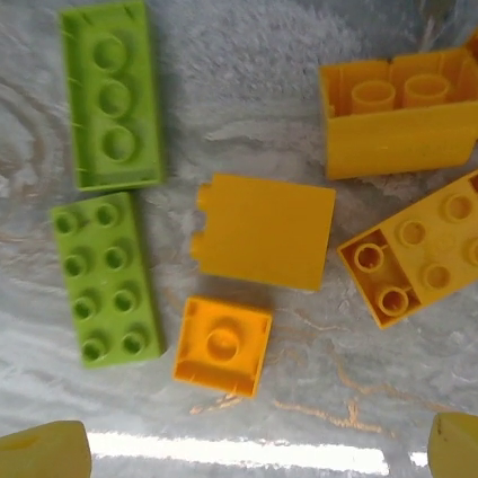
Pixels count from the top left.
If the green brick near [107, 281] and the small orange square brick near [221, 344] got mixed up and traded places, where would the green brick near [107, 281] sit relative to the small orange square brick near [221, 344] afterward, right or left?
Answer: right
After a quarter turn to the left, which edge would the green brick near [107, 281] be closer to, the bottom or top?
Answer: bottom
